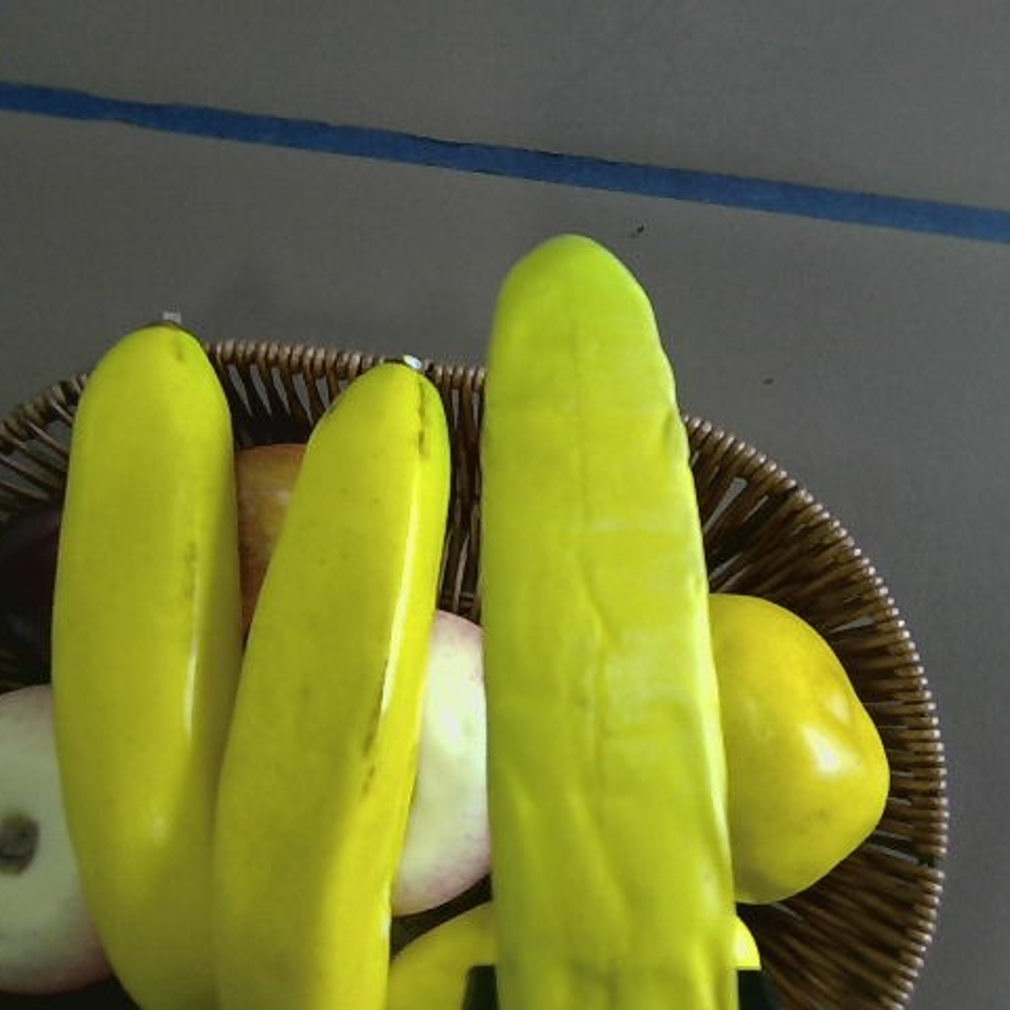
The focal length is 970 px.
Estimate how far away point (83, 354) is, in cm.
33.4
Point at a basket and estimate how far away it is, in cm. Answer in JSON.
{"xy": [844, 945], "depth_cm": 26.9}
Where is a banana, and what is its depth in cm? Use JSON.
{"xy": [148, 647], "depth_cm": 21.6}
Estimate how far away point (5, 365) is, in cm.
33.6
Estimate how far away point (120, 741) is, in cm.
21.2
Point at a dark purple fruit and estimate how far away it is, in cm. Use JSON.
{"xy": [22, 558], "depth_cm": 26.9}
